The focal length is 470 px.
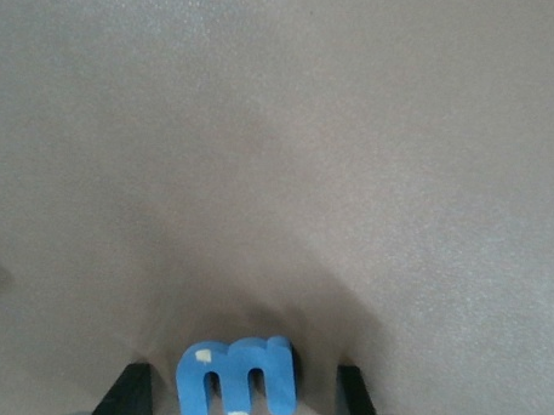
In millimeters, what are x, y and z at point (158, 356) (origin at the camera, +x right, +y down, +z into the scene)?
(-38, 48, 148)

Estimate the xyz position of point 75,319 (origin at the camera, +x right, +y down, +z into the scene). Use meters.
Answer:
(-0.064, 0.036, 0.147)

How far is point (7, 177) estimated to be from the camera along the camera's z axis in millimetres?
143

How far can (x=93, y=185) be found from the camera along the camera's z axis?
14.3 cm

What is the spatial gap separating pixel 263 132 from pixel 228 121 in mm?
11

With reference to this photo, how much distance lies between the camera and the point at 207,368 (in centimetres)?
14.0

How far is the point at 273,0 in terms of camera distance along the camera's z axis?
13.7 centimetres

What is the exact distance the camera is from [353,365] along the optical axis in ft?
0.49

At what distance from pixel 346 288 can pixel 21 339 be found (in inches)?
4.16

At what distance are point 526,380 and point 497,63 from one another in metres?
0.10

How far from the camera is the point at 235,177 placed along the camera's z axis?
0.466 ft

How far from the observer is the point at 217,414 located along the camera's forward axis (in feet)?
0.49

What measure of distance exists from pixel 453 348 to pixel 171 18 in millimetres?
132

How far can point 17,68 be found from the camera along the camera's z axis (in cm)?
13.9

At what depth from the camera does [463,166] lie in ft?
0.46

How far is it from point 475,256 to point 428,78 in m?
0.06

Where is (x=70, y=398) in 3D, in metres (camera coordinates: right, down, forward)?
(-0.068, 0.063, 0.150)

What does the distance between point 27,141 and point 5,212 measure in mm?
23
